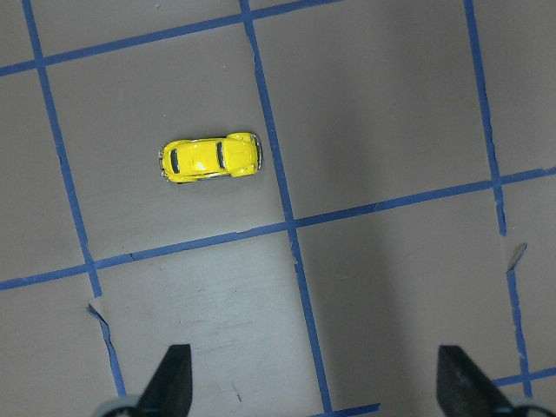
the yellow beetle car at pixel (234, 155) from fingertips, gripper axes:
Left by 6.2 centimeters, up by 8.6 centimeters and forward by 28.3 centimeters
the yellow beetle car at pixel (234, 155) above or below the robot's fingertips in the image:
Above
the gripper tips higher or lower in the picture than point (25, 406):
Higher
